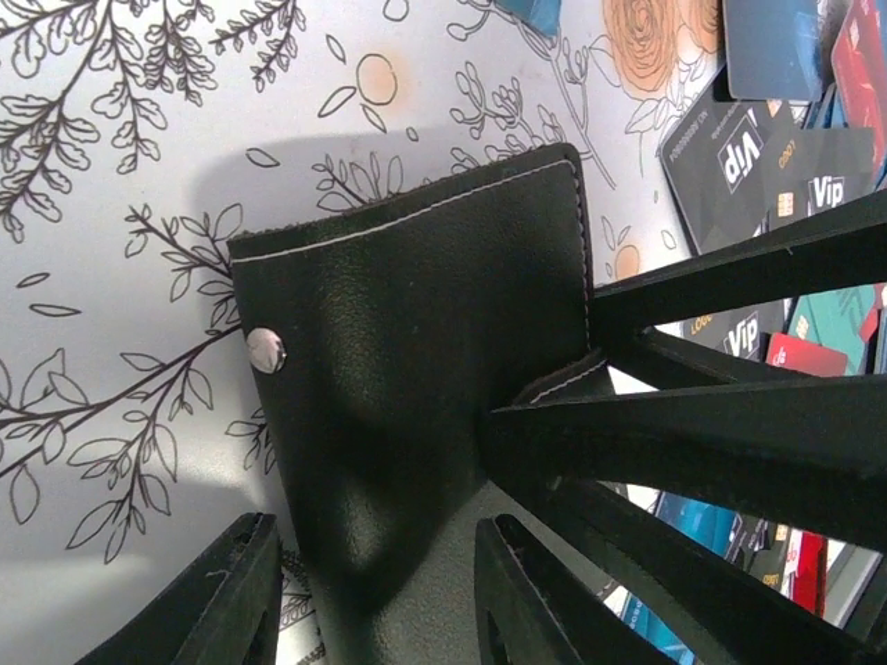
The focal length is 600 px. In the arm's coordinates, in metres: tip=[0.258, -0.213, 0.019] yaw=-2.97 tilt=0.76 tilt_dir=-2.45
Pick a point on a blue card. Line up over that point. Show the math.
Blue card: pixel (771, 28)
Where the gripper would land: (378, 546)
Error right in the picture: about 0.182 m
Error up in the picture: about 0.127 m
Picture right, in the arm's axes = (cos(yaw), sin(yaw)) = (cos(-2.97), sin(-2.97)) = (-0.985, -0.171)
Picture up, in the arm's axes = (-sin(yaw), cos(yaw)) = (0.171, -0.985)
Move = error right * picture right + error up * picture up = 0.182 * (-0.985, -0.171) + 0.127 * (0.171, -0.985) = (-0.158, -0.156) m
New position = tip + move = (0.258, -0.213) + (-0.158, -0.156) = (0.100, -0.369) m
Length of the move = sqrt((-0.158)^2 + (-0.156)^2) = 0.222 m
Lined up already (within 0.02 m)? 0.222 >= 0.02, so no
